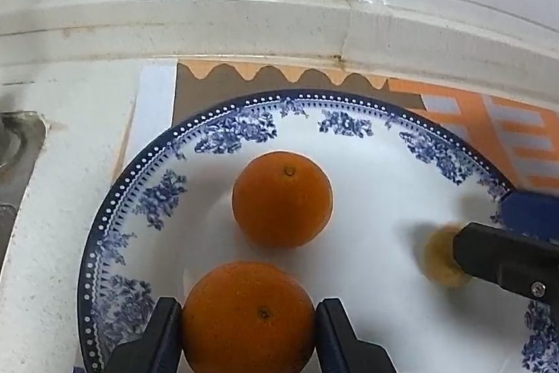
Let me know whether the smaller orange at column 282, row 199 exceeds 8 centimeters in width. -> no
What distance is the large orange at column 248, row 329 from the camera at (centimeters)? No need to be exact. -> 10
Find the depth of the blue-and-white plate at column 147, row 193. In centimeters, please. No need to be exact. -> 17
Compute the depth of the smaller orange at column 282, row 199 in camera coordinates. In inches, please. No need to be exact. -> 6
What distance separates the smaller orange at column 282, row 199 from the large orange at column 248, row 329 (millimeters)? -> 61
